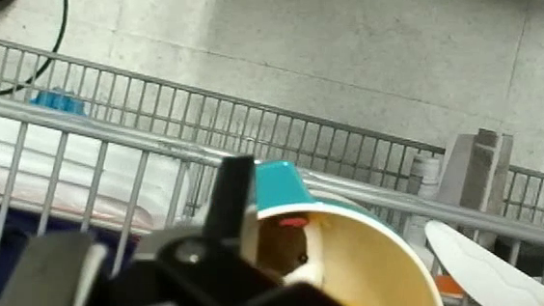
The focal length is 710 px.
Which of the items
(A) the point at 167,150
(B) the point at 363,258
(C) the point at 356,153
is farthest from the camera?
(C) the point at 356,153

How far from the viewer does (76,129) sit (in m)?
0.354

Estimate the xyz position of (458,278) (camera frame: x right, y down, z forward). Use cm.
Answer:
(9.7, 6.5, 36.6)

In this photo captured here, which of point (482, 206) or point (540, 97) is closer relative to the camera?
point (482, 206)

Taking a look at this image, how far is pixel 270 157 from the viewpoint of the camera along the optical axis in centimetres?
101.7

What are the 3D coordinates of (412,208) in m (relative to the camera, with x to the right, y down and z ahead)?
(0.072, 0.028, 0.360)

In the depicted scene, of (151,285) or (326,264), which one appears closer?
(151,285)

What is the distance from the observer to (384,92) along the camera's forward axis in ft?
3.533

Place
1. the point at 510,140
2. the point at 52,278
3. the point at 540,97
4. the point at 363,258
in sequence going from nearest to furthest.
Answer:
the point at 52,278 → the point at 363,258 → the point at 510,140 → the point at 540,97

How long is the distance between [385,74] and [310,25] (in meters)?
0.138

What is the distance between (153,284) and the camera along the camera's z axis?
0.387ft

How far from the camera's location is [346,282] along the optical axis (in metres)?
0.340

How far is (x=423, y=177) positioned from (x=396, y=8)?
0.290 m

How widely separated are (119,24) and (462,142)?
52.8cm

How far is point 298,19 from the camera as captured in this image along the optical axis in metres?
1.062

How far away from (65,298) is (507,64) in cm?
105.9

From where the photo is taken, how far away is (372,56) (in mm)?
1070

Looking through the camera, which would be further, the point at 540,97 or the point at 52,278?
the point at 540,97

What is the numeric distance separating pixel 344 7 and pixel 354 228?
2.586ft

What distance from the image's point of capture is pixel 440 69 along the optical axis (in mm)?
1074

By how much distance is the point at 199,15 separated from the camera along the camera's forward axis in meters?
1.059

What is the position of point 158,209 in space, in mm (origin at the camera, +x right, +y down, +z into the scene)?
(-121, 60, 779)

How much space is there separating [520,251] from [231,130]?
694 millimetres
